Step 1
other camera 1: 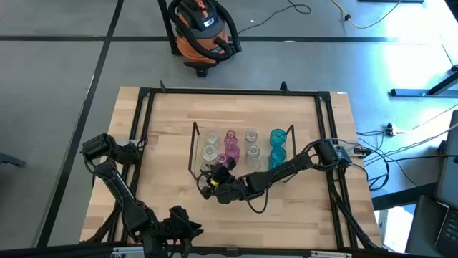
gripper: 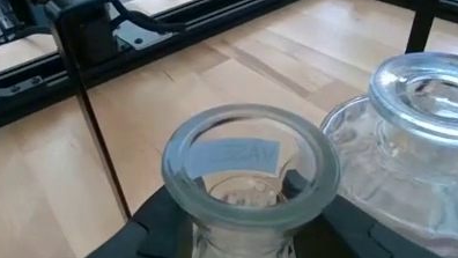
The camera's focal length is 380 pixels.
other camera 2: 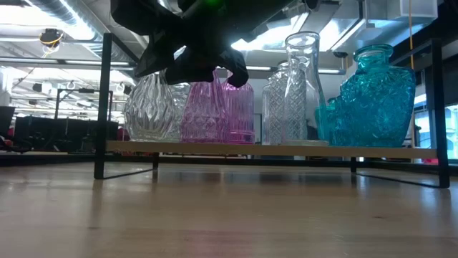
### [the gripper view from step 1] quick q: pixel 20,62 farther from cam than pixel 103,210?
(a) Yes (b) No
a

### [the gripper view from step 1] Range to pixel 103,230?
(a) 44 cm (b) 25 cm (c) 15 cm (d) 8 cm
b

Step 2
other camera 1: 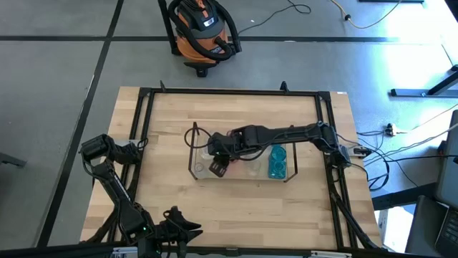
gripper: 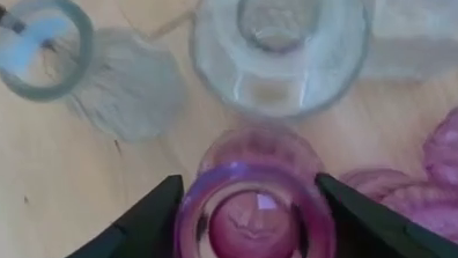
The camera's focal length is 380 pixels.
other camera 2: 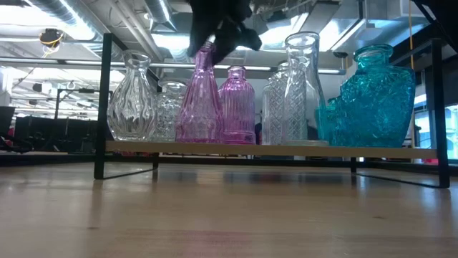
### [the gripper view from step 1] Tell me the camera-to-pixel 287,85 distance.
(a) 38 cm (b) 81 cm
a

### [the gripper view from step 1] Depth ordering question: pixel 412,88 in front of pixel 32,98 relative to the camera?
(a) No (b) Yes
b

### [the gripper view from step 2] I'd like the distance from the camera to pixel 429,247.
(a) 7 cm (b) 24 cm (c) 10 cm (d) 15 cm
a

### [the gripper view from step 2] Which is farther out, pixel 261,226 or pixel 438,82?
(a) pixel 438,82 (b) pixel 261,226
a

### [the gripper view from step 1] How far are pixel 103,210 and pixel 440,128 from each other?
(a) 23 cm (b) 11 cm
a

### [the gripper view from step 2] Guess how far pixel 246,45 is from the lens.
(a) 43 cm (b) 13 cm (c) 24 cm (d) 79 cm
b

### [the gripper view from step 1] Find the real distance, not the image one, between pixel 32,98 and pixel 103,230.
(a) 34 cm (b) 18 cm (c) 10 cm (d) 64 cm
b

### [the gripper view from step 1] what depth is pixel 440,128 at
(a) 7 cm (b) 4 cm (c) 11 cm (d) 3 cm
c

